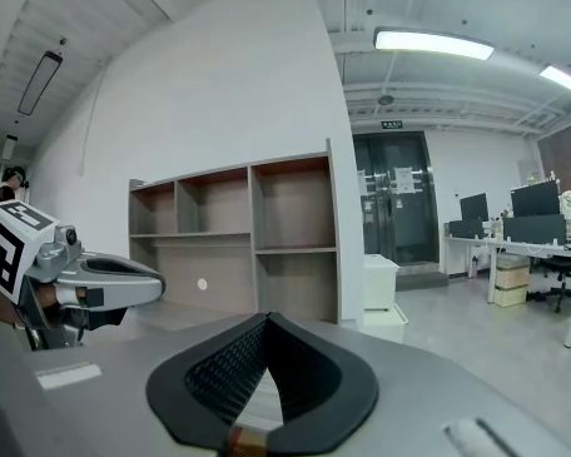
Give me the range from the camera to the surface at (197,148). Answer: about 0.76 m
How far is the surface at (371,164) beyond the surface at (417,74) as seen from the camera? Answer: about 1.53 m
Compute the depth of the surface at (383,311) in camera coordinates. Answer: about 1.00 m
